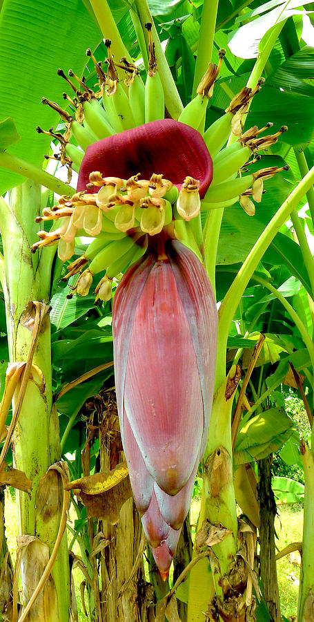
> Looking at this photo, what's the depth of the small green banana @ (153, 86) in millimetres?
628
> the depth at the point at (67, 245) in millimetres?
572
> Find the real distance, not the image one, between the small green banana @ (153, 86) and the point at (213, 497). Report lengths in millimetres.
470
> distance camera the point at (159, 250)
Report lengths in millimetres.
594
> The point at (201, 354) and the point at (213, 497): which one is nearer to the camera?
point at (201, 354)
> Measure the straight-line distance from the point at (159, 250) to the point at (201, 354). Report lengths in millimetres.
101
